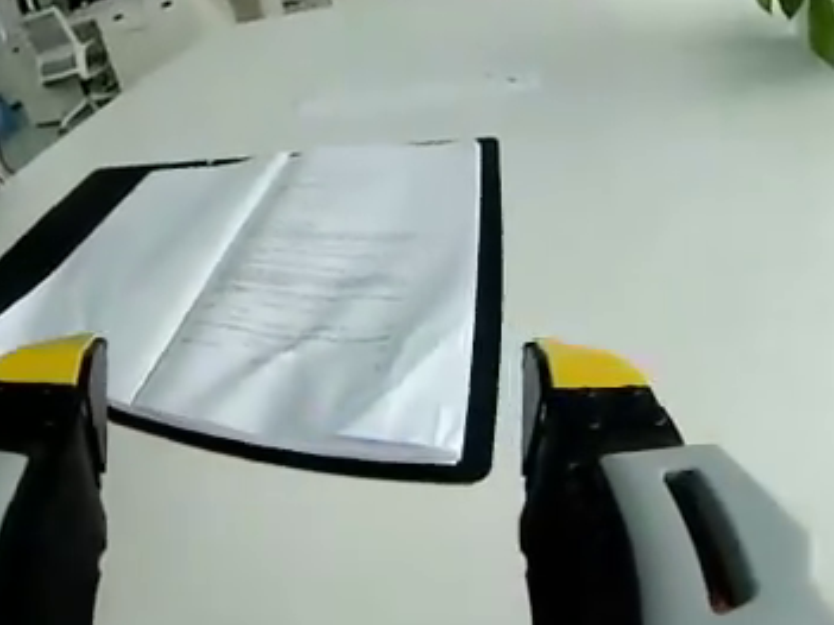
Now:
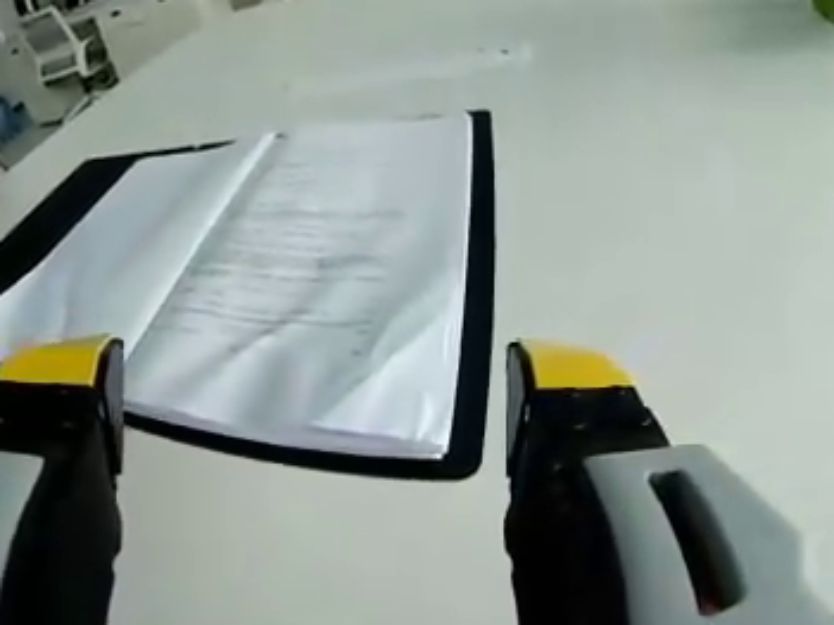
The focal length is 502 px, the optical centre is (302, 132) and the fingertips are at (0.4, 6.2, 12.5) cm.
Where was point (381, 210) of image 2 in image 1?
[396, 232]
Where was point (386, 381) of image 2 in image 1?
[406, 393]
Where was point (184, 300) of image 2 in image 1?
[206, 315]
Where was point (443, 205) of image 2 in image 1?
[454, 228]
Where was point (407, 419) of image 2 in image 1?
[427, 428]
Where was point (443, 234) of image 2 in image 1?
[455, 255]
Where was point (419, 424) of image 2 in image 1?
[437, 432]
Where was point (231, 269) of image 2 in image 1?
[252, 286]
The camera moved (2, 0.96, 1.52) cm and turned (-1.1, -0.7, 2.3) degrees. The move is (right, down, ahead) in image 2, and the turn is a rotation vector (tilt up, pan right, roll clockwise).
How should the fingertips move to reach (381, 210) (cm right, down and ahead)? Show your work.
Same point in image 1: (396, 232)
Lens distortion: small
With the camera's turn undone = (396, 232) rotated by (1.1, 0.7, -2.3) degrees = (406, 218)
Parallax in x = 406 - 381 = 25 px
Pixels from centre = 406 - 302 = 104 px
Depth = (focal length * move right - pixels from centre * move ahead) / parallax = (502 * 2 - 104 * 1.52) / 25 = (1004 - 158.08) / 25 = 845.92 / 25 = 33.8 cm
Right of the camera = (x - centre x) * depth / focal length = (381 - 302) * 33.8 / 502 = 5.3 cm
Down from the camera = (y - centre y) * depth / focal length = (210 - 132) * 33.8 / 502 = 5.3 cm
Offset = (right, down, depth) - fingertips = (5.3, 5.3, 33.8) - (0.4, 6.2, 12.5) = (4.9, -0.9, 21.3) cm
Between the fingers? no
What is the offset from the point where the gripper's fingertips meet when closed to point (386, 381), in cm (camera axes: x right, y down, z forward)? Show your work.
Same point in image 1: (406, 393)
Lens distortion: too large to triangulate
Estimated depth ≈ 20.2 cm
Right of the camera ≈ 3.7 cm
Down from the camera ≈ 11.1 cm
Offset = (right, down, depth) - fingertips = (3.7, 11.1, 20.2) - (0.4, 6.2, 12.5) = (3.3, 4.9, 7.7) cm
Between the fingers? no
